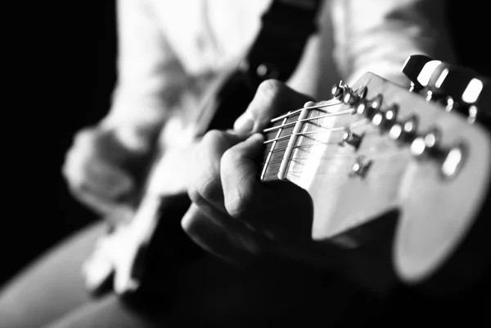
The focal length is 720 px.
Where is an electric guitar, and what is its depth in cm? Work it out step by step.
Location: (364, 177)
Edge pixels: (89, 262), (488, 148)
Size in the image = √((488 - 89)² + (262 - 148)²) = 415 px
Actual size ≈ 50.0 cm
Distance from the camera = focal length · actual size / size in the image = 720 · 50.0 / 415 = 86.7 cm
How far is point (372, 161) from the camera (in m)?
0.884
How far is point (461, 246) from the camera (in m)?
0.740
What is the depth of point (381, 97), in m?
0.888
